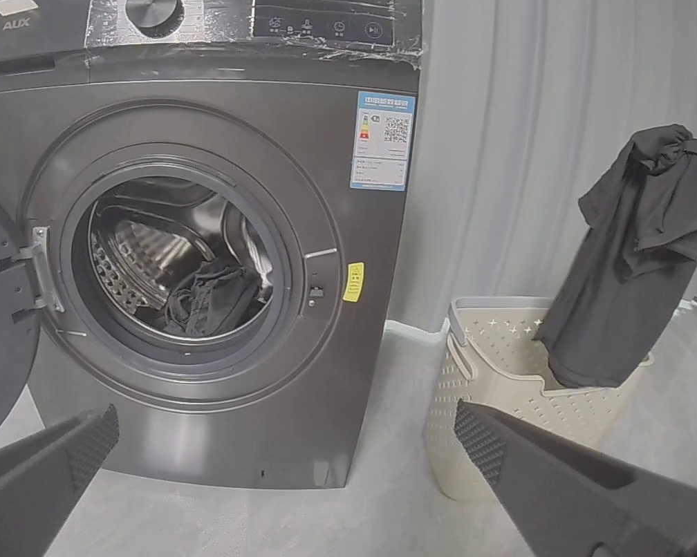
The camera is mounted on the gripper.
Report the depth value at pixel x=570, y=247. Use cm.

approx. 122.3 cm

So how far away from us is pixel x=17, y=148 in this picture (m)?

approx. 0.311 m

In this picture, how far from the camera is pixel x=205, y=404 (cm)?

approx. 53.2 cm

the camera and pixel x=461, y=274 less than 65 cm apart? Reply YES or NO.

NO

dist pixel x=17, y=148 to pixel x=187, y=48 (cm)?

approx. 26.3 cm

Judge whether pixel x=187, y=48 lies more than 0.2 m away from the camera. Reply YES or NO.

YES

